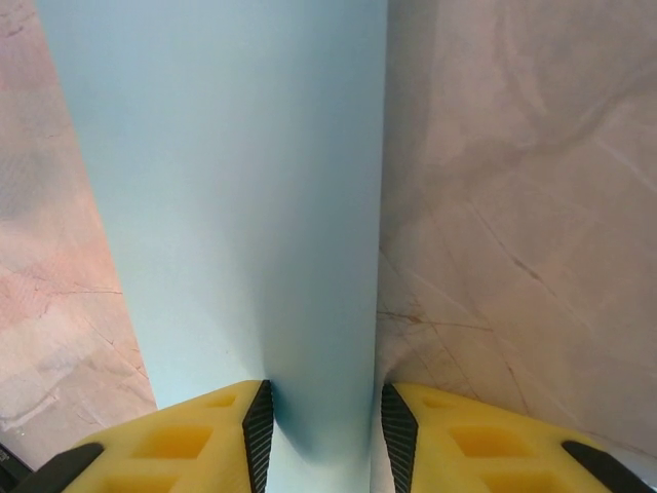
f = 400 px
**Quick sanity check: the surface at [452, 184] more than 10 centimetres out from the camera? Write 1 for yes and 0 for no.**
0

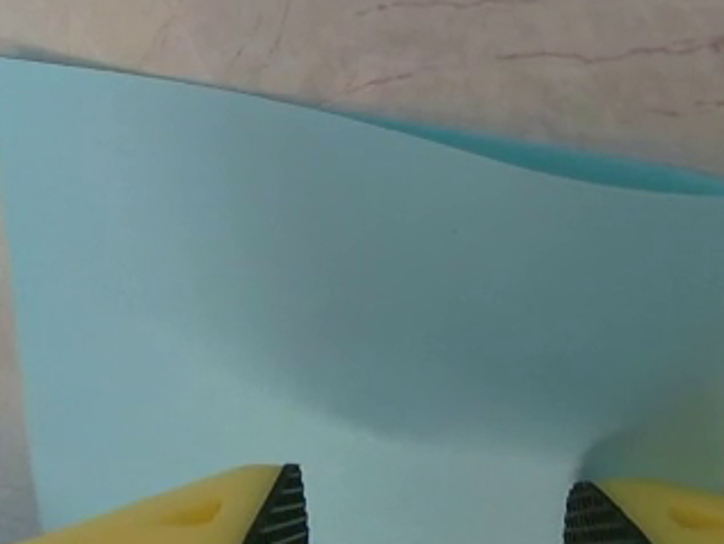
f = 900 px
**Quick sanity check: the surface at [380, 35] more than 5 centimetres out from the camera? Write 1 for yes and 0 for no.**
1

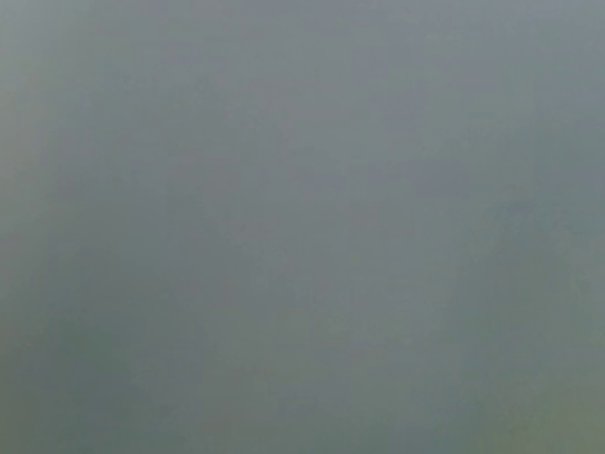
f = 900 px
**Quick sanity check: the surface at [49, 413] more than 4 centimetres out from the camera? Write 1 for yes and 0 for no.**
1

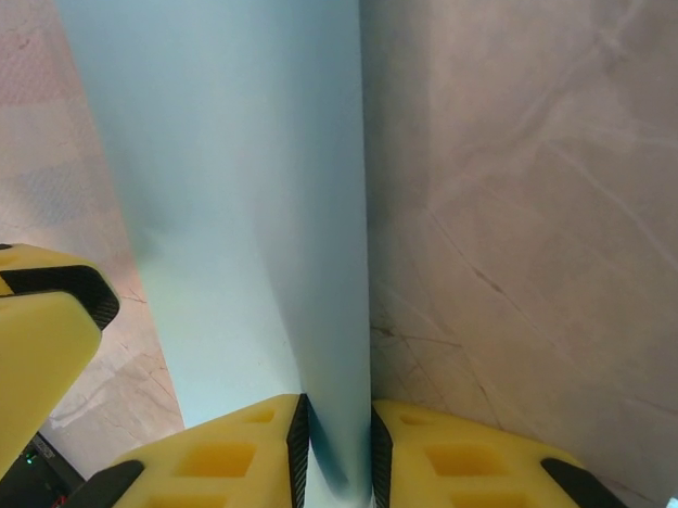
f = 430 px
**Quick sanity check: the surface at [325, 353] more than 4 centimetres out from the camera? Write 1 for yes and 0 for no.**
1

